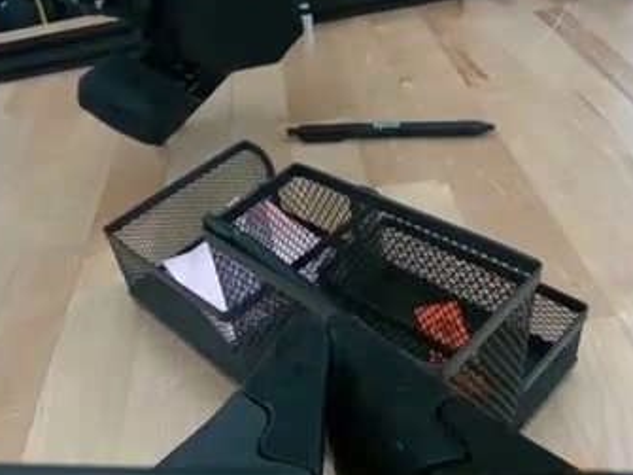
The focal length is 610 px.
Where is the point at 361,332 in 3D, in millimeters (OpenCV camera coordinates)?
(7, 15, 98)

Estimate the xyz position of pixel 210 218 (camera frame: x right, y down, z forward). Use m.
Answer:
(-0.039, -0.007, 0.220)

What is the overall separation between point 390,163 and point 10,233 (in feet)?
0.89

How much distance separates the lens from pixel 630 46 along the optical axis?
514 mm

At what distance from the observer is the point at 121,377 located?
0.30 metres

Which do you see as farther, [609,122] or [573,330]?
[609,122]

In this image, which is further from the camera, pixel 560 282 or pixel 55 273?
pixel 55 273

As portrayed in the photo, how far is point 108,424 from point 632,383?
23.3 cm

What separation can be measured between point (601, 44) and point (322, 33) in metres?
0.25

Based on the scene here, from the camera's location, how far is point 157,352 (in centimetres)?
31.3

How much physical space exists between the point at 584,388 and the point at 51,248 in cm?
32.0

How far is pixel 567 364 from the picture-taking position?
0.898 feet

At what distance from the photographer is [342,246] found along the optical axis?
26.0cm

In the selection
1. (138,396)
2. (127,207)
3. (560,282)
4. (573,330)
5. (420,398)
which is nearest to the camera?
(420,398)

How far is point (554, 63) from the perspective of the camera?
50.7 centimetres

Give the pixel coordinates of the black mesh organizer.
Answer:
[341,271]

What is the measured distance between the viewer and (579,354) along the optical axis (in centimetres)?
28.7

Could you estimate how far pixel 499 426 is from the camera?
0.226 feet
